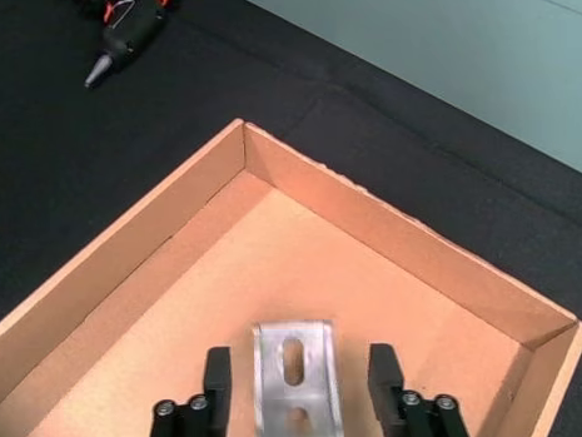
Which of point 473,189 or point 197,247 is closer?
point 197,247

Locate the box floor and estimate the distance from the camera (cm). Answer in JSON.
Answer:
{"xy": [177, 311], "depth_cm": 25.3}

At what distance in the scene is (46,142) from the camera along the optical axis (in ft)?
1.025

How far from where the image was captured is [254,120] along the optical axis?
334mm

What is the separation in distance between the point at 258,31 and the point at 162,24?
77mm

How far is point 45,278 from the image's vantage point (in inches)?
10.22

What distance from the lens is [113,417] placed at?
0.731 ft

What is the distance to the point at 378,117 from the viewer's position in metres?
0.341

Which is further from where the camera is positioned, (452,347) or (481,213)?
(481,213)

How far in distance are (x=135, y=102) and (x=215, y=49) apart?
0.079 metres

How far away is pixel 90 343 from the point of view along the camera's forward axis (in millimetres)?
240

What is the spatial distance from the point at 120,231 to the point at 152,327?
0.170 ft

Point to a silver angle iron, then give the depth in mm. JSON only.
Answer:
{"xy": [297, 386], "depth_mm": 226}

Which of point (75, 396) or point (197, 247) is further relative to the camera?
point (197, 247)

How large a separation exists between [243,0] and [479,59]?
34.5 cm

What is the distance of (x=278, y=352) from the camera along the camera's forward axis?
0.232 metres

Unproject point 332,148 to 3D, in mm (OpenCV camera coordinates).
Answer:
(27, -46, 325)

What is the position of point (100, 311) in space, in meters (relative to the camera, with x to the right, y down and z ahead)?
(-0.098, 0.048, 0.250)

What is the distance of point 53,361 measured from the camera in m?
0.234
